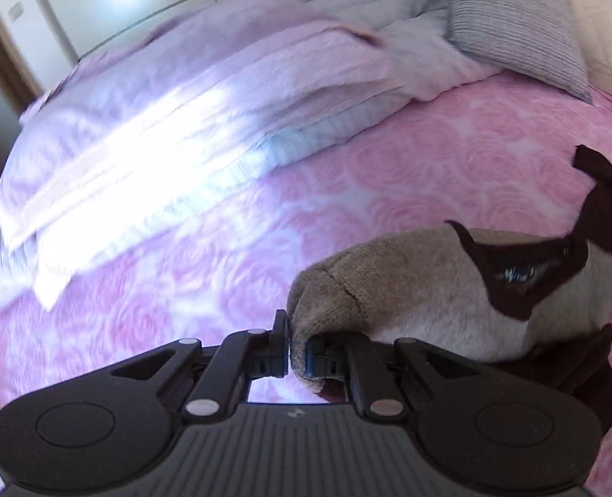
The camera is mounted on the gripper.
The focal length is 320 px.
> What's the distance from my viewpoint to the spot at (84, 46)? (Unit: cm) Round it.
Approx. 110 centimetres
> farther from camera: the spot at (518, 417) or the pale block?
Not visible
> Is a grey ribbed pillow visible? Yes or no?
Yes
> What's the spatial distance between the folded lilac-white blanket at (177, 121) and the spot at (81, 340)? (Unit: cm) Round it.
Approx. 38 centimetres
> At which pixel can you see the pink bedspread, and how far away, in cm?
(452, 159), 44 centimetres
